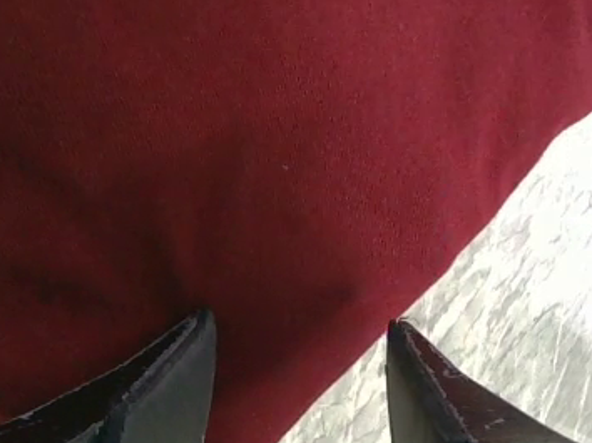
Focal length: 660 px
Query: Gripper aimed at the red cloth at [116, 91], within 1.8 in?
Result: No.
